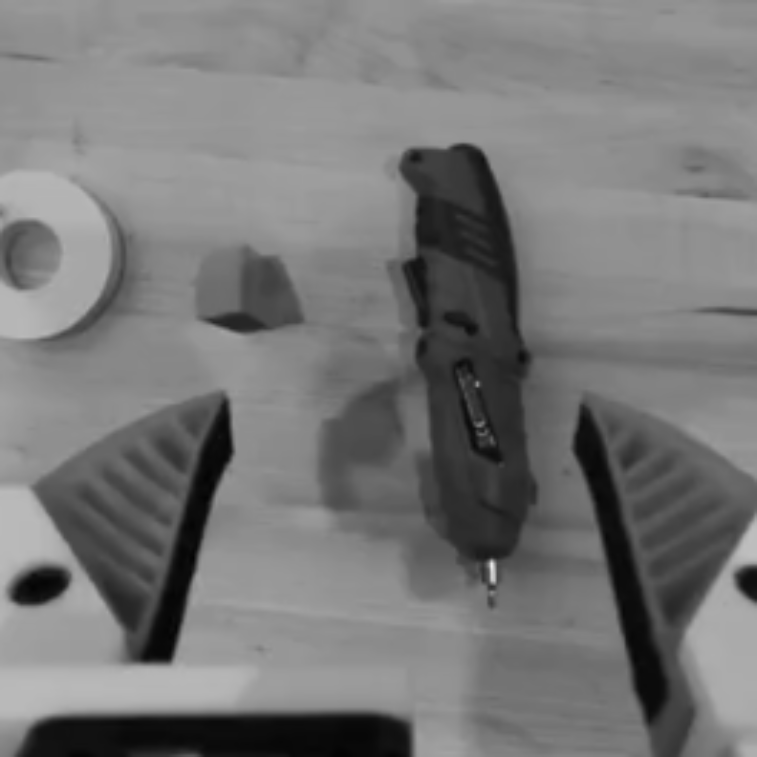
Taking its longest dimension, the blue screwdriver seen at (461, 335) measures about 205 mm.
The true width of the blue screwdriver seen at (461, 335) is 51 mm.
